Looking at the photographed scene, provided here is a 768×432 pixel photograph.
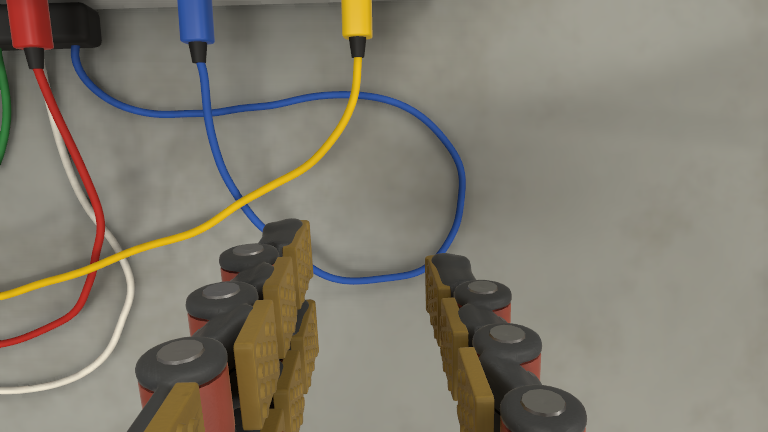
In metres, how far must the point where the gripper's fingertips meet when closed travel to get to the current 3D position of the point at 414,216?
0.178

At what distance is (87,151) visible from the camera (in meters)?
0.325

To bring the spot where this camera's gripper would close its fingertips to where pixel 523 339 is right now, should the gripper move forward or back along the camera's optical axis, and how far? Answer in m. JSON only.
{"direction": "back", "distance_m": 0.038}

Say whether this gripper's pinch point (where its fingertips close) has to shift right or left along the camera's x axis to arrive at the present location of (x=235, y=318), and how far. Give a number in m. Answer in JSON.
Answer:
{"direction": "left", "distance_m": 0.025}

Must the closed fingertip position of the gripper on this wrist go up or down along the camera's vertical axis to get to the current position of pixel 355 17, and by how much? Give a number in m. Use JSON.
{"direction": "up", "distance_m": 0.117}

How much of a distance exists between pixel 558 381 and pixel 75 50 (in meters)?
0.326

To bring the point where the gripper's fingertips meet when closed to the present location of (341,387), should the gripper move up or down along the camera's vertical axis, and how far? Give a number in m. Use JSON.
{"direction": "down", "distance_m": 0.073}

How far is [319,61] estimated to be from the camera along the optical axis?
32.9cm

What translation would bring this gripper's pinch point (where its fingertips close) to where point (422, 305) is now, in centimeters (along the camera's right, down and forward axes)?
(2.6, 2.5, 18.0)

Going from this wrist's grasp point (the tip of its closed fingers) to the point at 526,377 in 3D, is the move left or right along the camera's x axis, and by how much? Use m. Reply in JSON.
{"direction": "right", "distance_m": 0.032}

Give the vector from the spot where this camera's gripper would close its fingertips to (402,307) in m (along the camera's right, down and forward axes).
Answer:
(0.015, 0.026, 0.179)

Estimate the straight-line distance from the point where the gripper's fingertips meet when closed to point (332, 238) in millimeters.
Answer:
175

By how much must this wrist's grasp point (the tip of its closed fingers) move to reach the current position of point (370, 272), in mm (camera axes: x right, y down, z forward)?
(-4, 5, 176)

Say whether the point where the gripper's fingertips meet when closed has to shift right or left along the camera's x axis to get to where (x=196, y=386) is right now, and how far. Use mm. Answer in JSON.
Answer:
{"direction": "left", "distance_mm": 25}

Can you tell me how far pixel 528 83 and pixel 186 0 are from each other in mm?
186

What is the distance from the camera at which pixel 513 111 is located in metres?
0.339

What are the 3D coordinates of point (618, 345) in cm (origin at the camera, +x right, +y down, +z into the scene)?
(14.0, 7.8, 35.7)

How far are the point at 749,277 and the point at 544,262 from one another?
12.7 centimetres

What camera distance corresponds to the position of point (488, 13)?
0.333m

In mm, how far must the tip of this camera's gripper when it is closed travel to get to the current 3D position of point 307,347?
21
